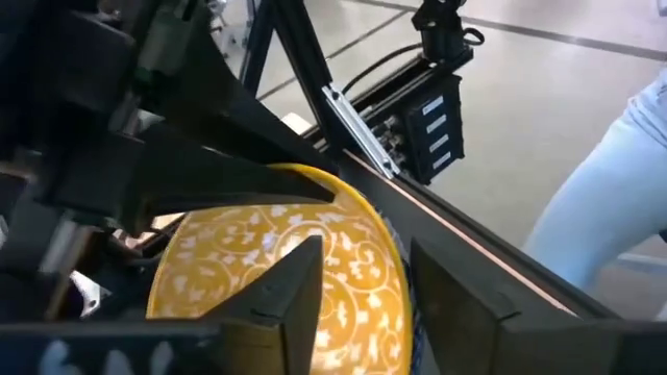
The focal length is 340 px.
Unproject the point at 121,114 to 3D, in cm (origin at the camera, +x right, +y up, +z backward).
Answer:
(-7.0, 2.5, -10.9)

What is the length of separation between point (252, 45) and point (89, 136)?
34.2 centimetres

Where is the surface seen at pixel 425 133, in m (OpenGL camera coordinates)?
(0.157, 0.101, -0.593)

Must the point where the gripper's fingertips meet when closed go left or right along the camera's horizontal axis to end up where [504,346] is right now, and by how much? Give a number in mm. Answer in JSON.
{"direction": "right", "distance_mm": 18}

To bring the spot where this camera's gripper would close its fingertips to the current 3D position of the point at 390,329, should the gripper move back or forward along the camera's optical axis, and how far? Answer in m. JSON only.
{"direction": "forward", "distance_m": 0.039}

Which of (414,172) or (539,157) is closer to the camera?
(414,172)

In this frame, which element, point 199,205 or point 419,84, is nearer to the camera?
point 199,205

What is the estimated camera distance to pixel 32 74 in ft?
0.292

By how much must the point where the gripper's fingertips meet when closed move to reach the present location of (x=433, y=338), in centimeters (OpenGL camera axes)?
(1.5, -1.9, 2.3)

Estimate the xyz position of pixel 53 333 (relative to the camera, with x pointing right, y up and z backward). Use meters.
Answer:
(-0.030, -0.015, -0.036)

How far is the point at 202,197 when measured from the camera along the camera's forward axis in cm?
11.5

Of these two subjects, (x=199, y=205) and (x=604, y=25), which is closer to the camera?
(x=199, y=205)

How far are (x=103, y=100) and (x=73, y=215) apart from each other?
35mm

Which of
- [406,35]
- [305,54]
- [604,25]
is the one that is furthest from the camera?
[406,35]

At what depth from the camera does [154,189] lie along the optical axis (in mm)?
102

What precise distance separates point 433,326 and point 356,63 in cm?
263.8

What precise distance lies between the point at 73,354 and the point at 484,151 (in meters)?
1.660

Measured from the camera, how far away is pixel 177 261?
14.8cm

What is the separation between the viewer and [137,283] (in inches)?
17.74

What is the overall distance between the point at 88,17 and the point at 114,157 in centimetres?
4.1

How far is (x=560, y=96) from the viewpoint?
5.322ft

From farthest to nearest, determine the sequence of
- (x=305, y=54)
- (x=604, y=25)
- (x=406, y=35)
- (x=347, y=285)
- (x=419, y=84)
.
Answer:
(x=406, y=35) > (x=604, y=25) > (x=419, y=84) > (x=305, y=54) > (x=347, y=285)

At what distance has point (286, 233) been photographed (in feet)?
0.534

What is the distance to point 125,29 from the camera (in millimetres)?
105

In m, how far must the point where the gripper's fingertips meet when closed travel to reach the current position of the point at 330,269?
0.062

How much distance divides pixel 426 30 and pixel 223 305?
22.52 inches

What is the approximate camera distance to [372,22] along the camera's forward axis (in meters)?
3.002
